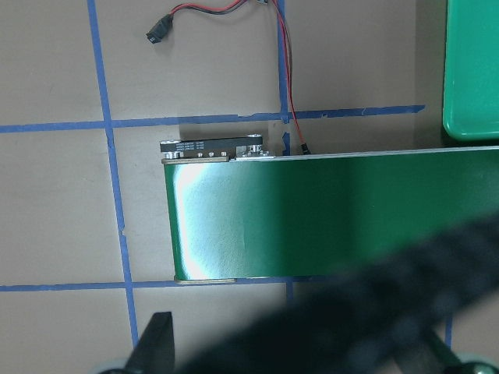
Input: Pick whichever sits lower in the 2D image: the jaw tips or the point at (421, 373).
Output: the point at (421, 373)
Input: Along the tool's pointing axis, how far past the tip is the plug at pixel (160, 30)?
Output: about 31cm
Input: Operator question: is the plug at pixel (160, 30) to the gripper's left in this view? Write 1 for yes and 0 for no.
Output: 1
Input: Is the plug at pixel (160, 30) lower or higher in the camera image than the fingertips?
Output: higher
